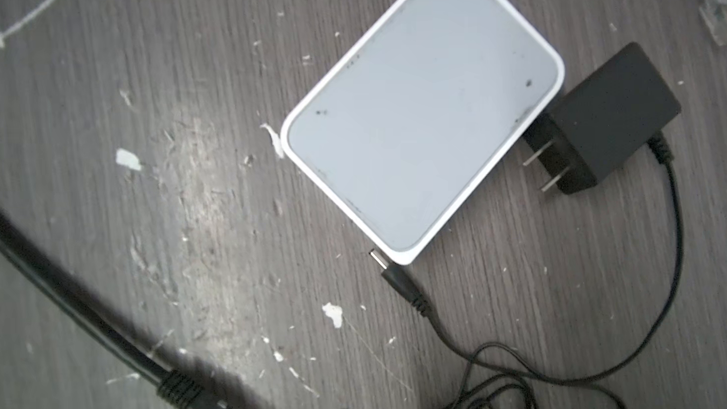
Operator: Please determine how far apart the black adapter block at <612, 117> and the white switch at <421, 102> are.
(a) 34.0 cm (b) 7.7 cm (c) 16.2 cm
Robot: (b) 7.7 cm
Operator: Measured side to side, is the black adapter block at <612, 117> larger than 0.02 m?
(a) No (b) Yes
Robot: (b) Yes
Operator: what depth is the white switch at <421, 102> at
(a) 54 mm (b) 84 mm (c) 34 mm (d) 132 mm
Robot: (d) 132 mm
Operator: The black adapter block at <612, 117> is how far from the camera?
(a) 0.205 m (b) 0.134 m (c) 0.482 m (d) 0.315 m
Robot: (b) 0.134 m
